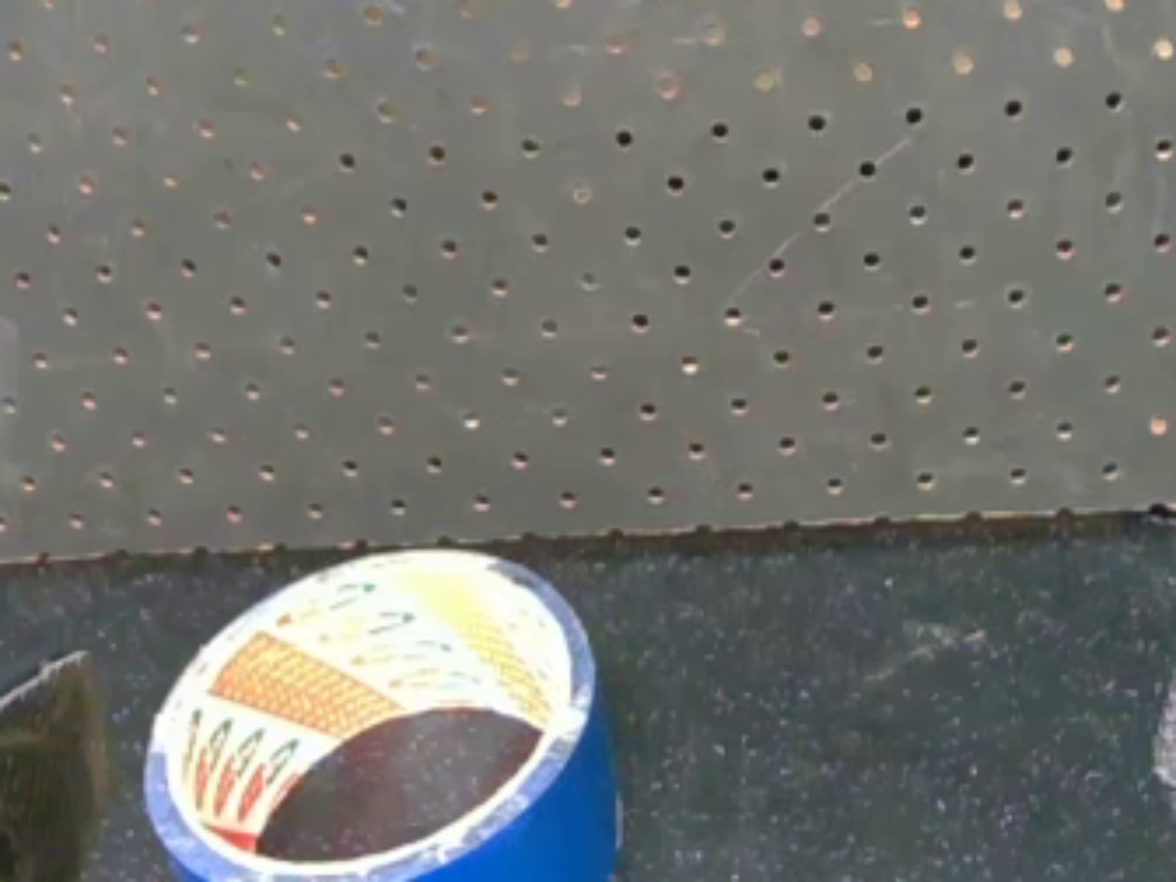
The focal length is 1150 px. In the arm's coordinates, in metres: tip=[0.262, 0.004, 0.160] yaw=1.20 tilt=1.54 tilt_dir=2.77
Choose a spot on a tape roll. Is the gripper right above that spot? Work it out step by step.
Tape roll: at (330, 691)
Going straight down, the gripper lands: below the picture
Offset right in the picture ≈ -0.091 m
Offset up in the picture ≈ 0.124 m
Picture right, in the arm's axes = (cos(yaw), sin(yaw)) = (cos(1.20), sin(1.20)) = (0.362, 0.932)
Picture up, in the arm's axes = (-sin(yaw), cos(yaw)) = (-0.932, 0.362)
Move = offset right · picture right + offset up · picture up = -0.091 · (0.362, 0.932) + 0.124 · (-0.932, 0.362) = (-0.149, -0.040) m
Goal = tip + move = (0.262, 0.004) + (-0.149, -0.040) = (0.113, -0.036) m
Distance to move = √((-0.149)² + (-0.040)²) = 0.154 m
Lined up (within 0.02 m)? 0.154 ≥ 0.02, so no
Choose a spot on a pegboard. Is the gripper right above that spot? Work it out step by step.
Pegboard: at (642, 131)
Going straight down, the gripper lands: below the picture
Offset right in the picture ≈ -0.005 m
Offset up in the picture ≈ 0.221 m
Picture right, in the arm's axes = (cos(yaw), sin(yaw)) = (cos(1.20), sin(1.20)) = (0.362, 0.932)
Picture up, in the arm's axes = (-sin(yaw), cos(yaw)) = (-0.932, 0.362)
Move = offset right · picture right + offset up · picture up = -0.005 · (0.362, 0.932) + 0.221 · (-0.932, 0.362) = (-0.208, 0.075) m
Goal = tip + move = (0.262, 0.004) + (-0.208, 0.075) = (0.054, 0.079) m
Distance to move = √((-0.208)² + 0.075²) = 0.221 m
Lined up (within 0.02 m)? 0.221 ≥ 0.02, so no
